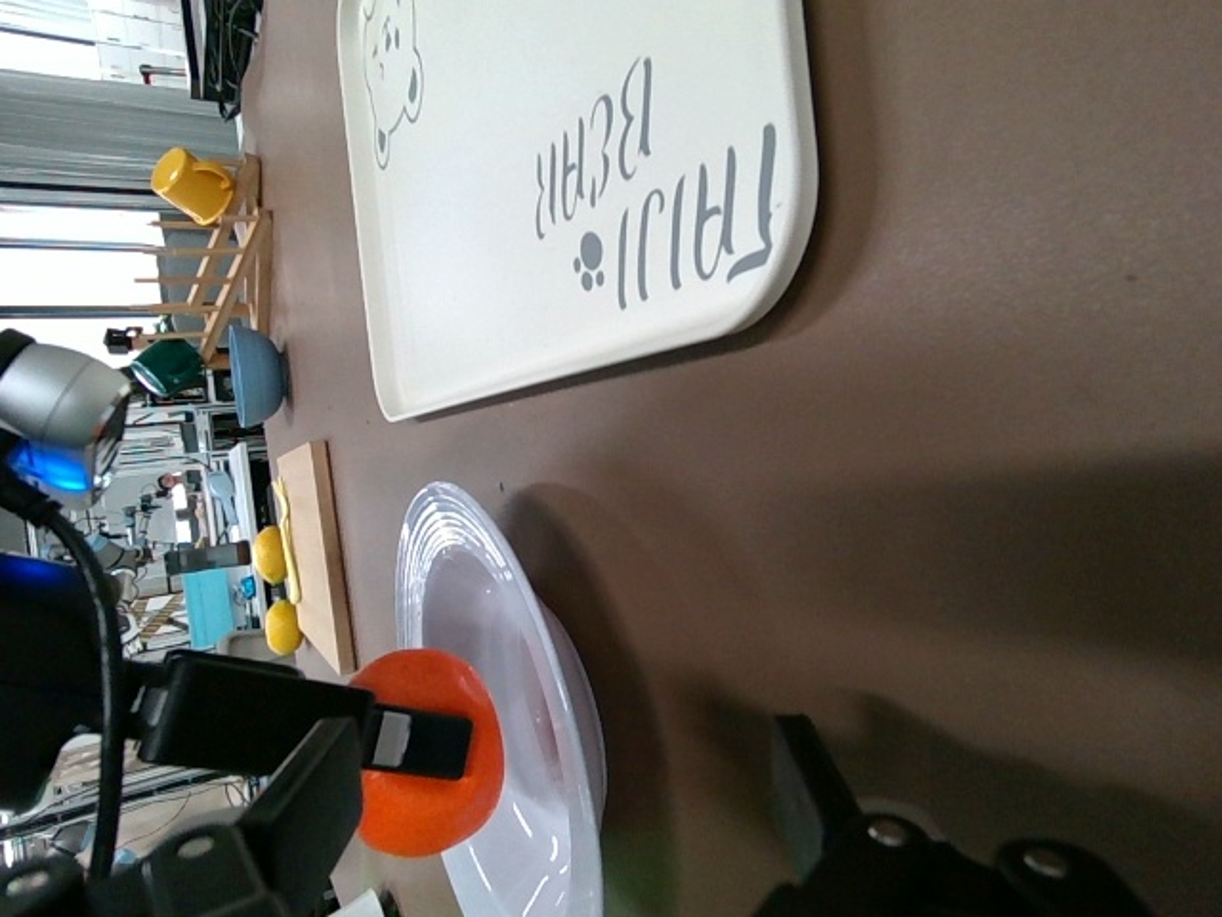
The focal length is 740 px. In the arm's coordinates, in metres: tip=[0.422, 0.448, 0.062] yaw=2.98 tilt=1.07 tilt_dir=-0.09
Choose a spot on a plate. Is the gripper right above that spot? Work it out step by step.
Plate: at (464, 600)
Going straight down, the gripper lands at: (778, 666)
Gap right in the image ≈ -0.194 m
Gap up in the image ≈ -0.039 m (as if seen from straight overhead; perspective puts the point's pixel above the landing spot)
Image right, in the arm's axes = (cos(yaw), sin(yaw)) = (cos(2.98), sin(2.98)) = (-0.987, 0.161)
Image up, in the arm's axes = (-sin(yaw), cos(yaw)) = (-0.161, -0.987)
Move = gap right × image right + gap up × image up = -0.194 × (-0.987, 0.161) + (-0.039) × (-0.161, -0.987) = (0.198, 0.007) m
Target = tip + move = (0.422, 0.448) + (0.198, 0.007) = (0.620, 0.455) m
Distance to move = √(0.198² + 0.007²) = 0.198 m
Lined up (within 0.02 m)? 0.198 ≥ 0.02, so no
